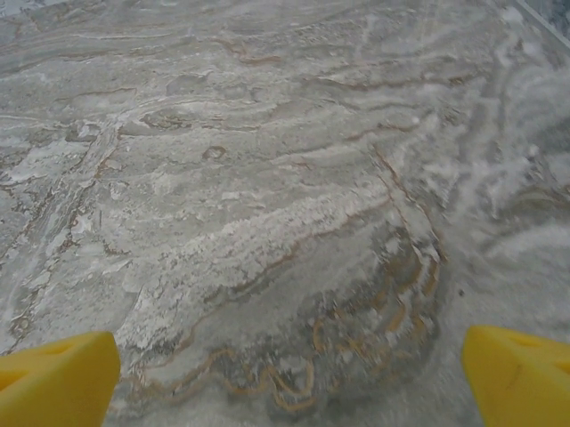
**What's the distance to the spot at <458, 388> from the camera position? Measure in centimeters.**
13.1 centimeters

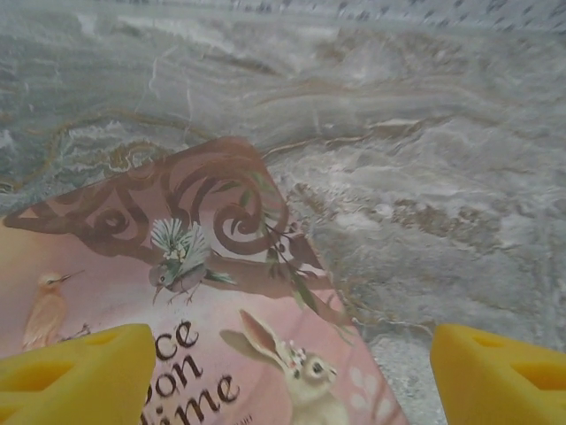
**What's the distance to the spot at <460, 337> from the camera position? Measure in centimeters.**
7.9 centimeters

